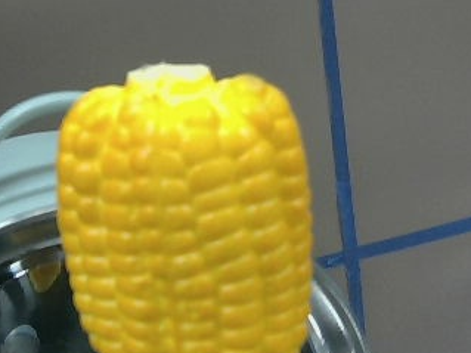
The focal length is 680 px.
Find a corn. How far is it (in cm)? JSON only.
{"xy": [186, 271], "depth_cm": 11.4}
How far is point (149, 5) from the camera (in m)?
0.370
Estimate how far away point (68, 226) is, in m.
0.123
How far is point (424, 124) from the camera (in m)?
0.434
